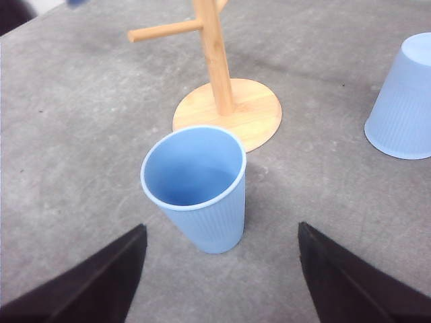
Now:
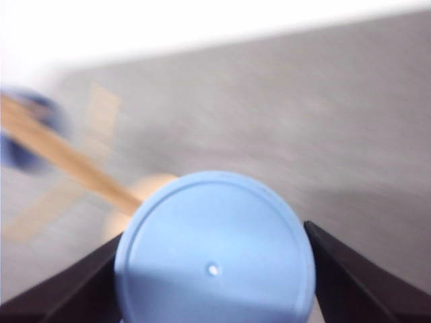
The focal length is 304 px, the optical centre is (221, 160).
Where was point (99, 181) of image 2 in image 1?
[217, 26]
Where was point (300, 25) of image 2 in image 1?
out of view
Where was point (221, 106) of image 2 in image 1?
[302, 34]
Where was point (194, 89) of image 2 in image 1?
[272, 15]
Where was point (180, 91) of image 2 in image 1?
[256, 13]
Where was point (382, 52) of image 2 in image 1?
out of view
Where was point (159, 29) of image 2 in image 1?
out of view
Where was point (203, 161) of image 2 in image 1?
[278, 73]
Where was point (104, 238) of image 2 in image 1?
[159, 113]
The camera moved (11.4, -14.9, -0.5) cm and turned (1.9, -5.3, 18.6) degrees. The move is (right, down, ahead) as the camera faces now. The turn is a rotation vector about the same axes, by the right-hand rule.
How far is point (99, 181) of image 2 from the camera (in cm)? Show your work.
In image 1: (217, 26)
Lens distortion: small
With the camera's turn undone = (217, 26) rotated by (-1.9, 5.3, -18.6) degrees = (204, 42)
Parallax in y = 42 - 181 = -139 px
Pixels from centre = 42 - 160 = -118 px
Depth = (focal length * move down - pixels from centre * move ahead) / parallax = (304 * (-14.9) - (-118) * (-0.5)) / (-139) = (-4529.6 - 59) / (-139) = -4588.6 / (-139) = 33.0 cm
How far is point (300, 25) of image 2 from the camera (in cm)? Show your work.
In image 1: out of view, so can't triangulate
Depth by eye ≈ 56.1 cm
